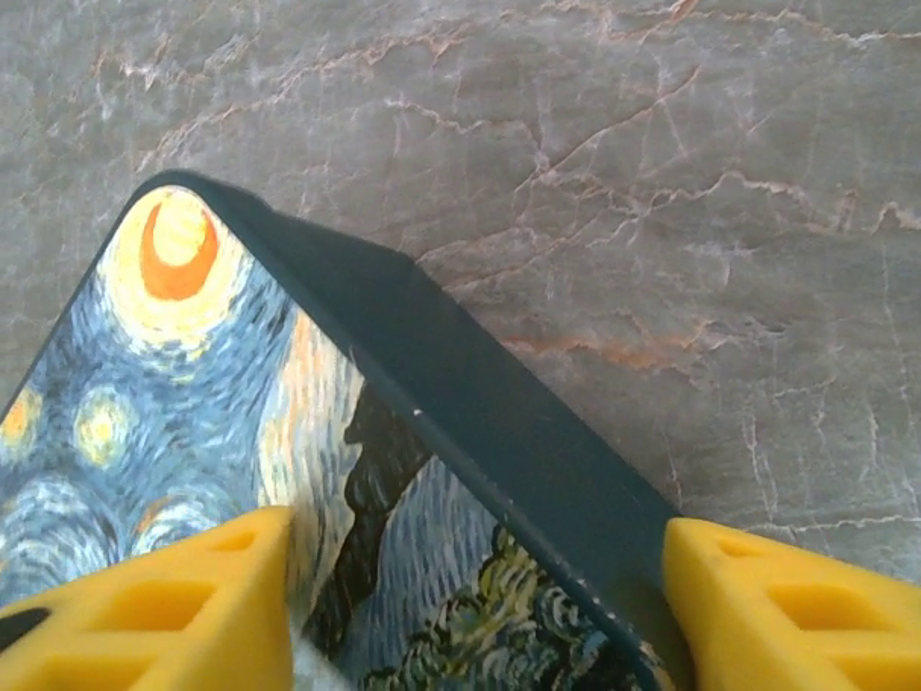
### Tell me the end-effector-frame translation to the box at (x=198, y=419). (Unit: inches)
2.0 inches to the left; 0.5 inches up; 0.5 inches forward

